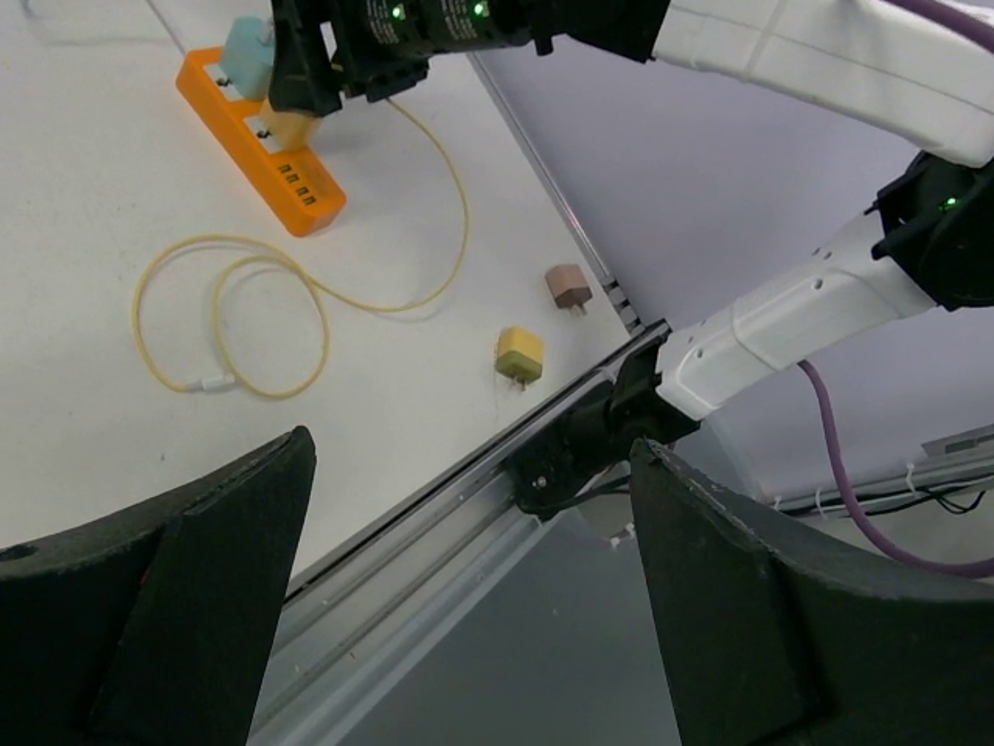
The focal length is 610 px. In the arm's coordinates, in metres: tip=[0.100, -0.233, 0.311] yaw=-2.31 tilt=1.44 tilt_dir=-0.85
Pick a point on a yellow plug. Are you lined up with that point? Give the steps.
Yellow plug: at (519, 348)
Where the gripper would land if lowered vertically: (154, 600)
Gap right in the image ~ 0.255 m
Gap up in the image ~ 0.259 m
Image right, in the arm's axes = (cos(yaw), sin(yaw)) = (cos(-2.31), sin(-2.31)) = (-0.674, -0.739)
Image up, in the arm's axes = (-sin(yaw), cos(yaw)) = (0.739, -0.674)
Move = gap right * image right + gap up * image up = 0.255 * (-0.674, -0.739) + 0.259 * (0.739, -0.674) = (0.020, -0.363) m
Target = tip + move = (0.100, -0.233) + (0.020, -0.363) = (0.120, -0.596) m
Length of the move = sqrt(0.020**2 + (-0.363)**2) = 0.364 m
Lined up (within 0.02 m)? 0.364 >= 0.02, so no
